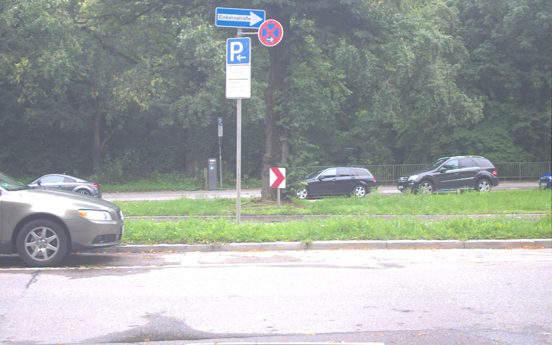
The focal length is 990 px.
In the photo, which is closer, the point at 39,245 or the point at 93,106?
the point at 39,245

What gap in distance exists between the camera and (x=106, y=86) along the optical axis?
158ft

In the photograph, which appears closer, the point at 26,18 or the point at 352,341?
the point at 352,341

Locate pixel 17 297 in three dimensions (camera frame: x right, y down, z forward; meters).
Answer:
(-2.80, 1.39, 10.76)

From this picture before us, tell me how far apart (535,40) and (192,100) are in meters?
19.0

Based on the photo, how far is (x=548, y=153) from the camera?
56926mm

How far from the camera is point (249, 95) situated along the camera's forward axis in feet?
158

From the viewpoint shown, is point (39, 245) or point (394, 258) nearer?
point (39, 245)

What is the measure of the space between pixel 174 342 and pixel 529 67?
188 feet

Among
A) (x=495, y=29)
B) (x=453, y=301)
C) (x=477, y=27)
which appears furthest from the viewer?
(x=477, y=27)

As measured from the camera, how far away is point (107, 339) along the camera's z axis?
825cm

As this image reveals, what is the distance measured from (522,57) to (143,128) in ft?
72.9

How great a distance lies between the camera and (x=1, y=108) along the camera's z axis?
50.4 m

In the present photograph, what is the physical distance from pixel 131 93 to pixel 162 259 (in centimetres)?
3251

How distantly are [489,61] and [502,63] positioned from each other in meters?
4.80

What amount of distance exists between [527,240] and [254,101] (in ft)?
113

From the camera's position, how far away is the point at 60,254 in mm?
12742

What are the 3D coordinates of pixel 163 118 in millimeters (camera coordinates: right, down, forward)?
(-5906, -2655, 52443)

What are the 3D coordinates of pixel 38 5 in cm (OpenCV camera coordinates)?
(-1073, -738, 4480)

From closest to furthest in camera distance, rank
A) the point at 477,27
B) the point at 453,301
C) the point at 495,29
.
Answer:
the point at 453,301 < the point at 495,29 < the point at 477,27

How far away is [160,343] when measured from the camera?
802 centimetres

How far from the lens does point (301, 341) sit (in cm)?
807

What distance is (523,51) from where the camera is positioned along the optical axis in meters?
56.6
